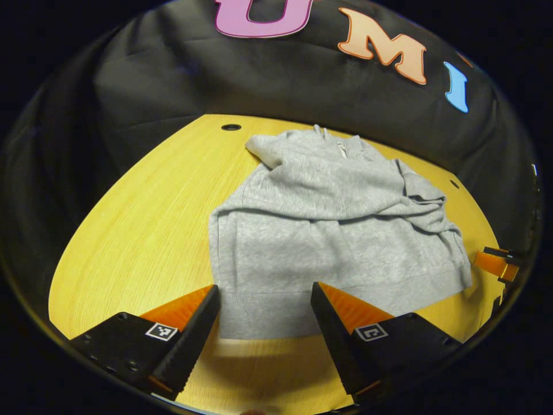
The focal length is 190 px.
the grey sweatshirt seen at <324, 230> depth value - 0.20m
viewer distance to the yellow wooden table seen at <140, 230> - 0.18m
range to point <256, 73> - 0.41m
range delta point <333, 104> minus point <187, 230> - 0.28m
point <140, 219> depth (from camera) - 0.19m
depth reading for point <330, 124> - 0.53m
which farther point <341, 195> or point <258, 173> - point <258, 173>
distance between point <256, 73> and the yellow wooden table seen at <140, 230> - 0.54m
